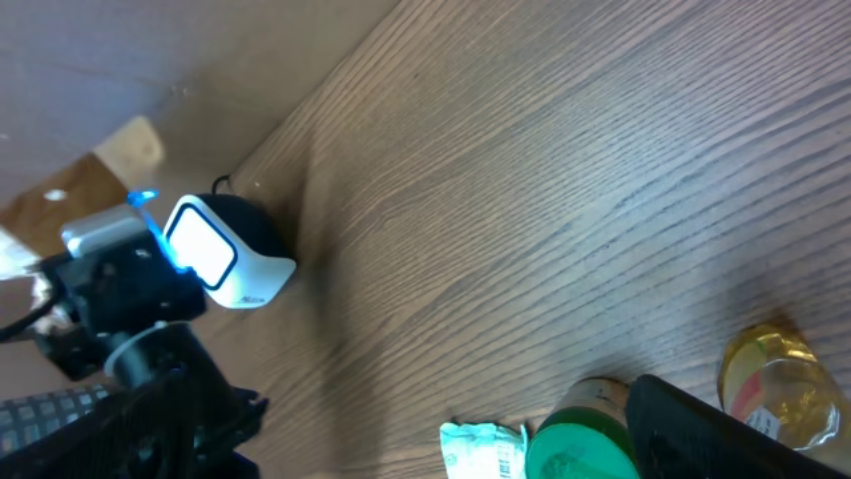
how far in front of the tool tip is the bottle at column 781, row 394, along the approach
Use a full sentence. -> The remaining forward travel before the fingers are even with the bottle at column 781, row 394 is 80 mm.
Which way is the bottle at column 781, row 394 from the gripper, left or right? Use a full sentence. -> From the hand's current position, the bottle at column 781, row 394 is to the right.
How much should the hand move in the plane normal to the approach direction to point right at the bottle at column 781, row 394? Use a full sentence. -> To center the bottle at column 781, row 394 on the tool axis, the gripper moves 167 mm to the right and 78 mm down.
